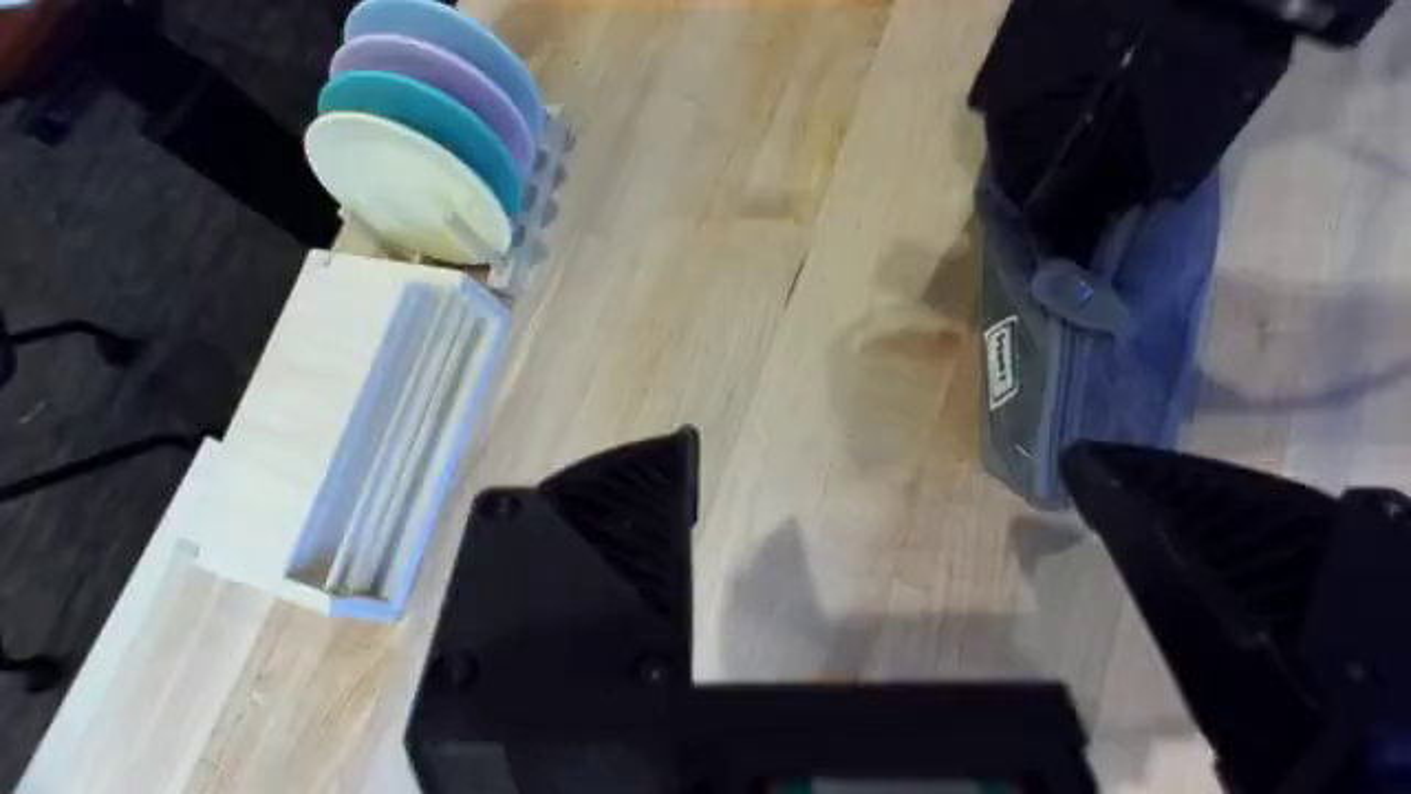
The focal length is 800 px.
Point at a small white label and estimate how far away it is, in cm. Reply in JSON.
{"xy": [1002, 331], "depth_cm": 33.2}
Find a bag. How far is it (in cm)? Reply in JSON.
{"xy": [1090, 327], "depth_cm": 28.7}
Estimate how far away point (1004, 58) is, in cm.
27.7
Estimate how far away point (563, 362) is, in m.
0.454
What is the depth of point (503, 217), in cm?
43.1
